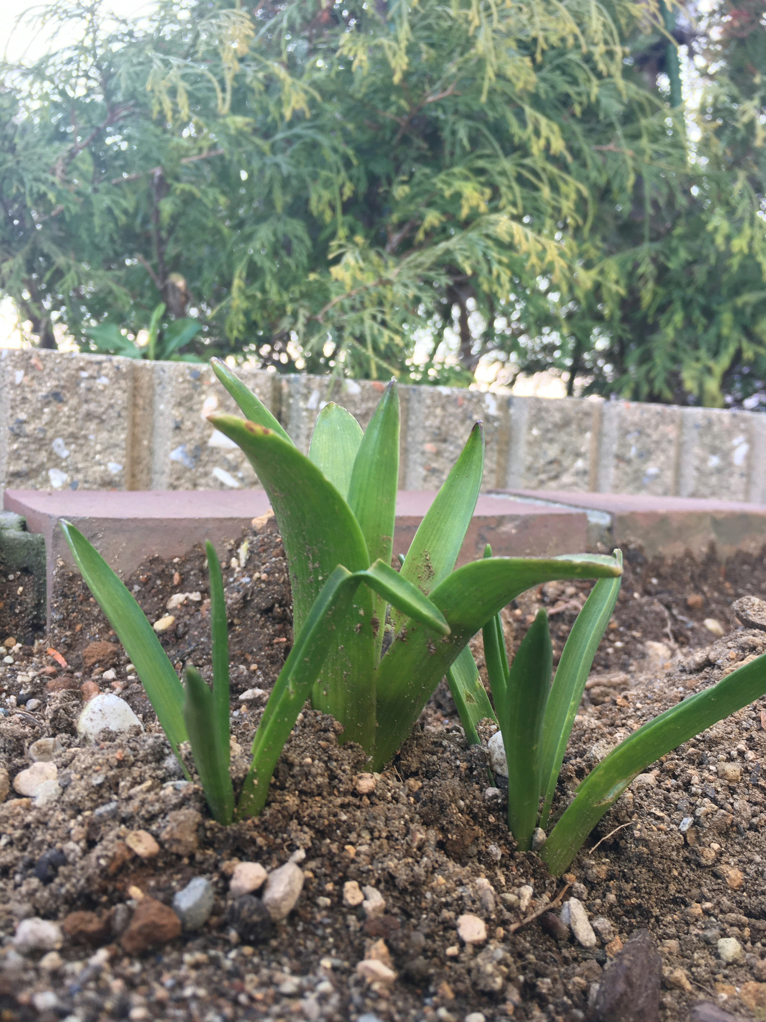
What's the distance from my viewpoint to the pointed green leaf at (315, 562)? The pointed green leaf at (315, 562) lies at roughly 11.9 inches from the camera.
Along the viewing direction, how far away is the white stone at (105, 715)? The distance from the camera to the white stone at (105, 715) is 14.0 inches.
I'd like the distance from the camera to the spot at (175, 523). The depth of the spot at (175, 523) is 19.0 inches.
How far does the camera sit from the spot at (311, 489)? The spot at (311, 489) has a depth from the camera of 11.0 inches.
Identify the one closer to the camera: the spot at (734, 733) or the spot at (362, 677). Of the two, the spot at (734, 733) and the spot at (362, 677), the one nearest the camera is the spot at (362, 677).
